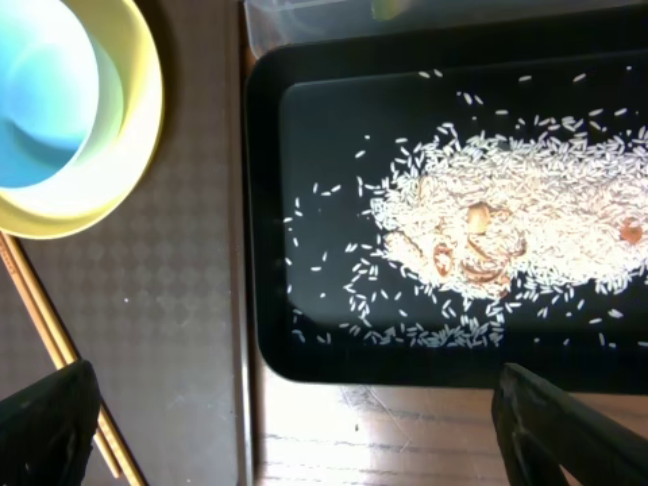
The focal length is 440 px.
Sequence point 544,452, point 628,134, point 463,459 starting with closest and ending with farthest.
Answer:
point 544,452
point 628,134
point 463,459

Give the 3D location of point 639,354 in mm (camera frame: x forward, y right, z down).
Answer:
(263, 179, 64)

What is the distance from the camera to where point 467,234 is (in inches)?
10.47

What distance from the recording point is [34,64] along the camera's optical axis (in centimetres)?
28.9

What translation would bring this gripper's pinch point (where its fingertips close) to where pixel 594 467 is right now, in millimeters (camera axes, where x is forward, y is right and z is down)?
(-32, 45, -3)

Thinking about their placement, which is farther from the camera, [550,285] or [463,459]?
[463,459]

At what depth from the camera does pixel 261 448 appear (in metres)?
0.302

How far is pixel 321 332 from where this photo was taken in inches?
11.29

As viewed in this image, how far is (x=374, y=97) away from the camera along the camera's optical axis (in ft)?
0.877

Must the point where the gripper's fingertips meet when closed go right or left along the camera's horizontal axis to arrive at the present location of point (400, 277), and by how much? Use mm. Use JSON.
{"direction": "right", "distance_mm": 54}

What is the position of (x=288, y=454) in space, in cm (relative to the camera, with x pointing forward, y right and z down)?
(30.0, -2.5, 14.6)

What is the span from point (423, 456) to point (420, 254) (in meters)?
0.134

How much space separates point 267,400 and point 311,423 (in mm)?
33

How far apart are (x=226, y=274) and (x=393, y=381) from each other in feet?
0.409

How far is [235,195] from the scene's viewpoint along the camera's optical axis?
11.11 inches

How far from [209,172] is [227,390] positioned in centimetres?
14.9

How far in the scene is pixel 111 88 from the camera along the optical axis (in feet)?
0.848

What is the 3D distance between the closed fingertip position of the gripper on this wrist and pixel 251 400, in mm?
220

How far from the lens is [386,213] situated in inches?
10.75

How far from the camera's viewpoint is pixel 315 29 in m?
0.258

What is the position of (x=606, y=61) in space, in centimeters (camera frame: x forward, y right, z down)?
(25.1, 15.5, -10.0)

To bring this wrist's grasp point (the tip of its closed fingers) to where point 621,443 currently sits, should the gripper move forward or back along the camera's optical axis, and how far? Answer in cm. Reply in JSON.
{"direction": "back", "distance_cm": 3.0}

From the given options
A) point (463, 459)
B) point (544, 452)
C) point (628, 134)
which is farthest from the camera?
point (463, 459)

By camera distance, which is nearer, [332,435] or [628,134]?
[628,134]

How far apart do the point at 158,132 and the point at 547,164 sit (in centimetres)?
23.5

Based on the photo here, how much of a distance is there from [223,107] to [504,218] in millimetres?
185
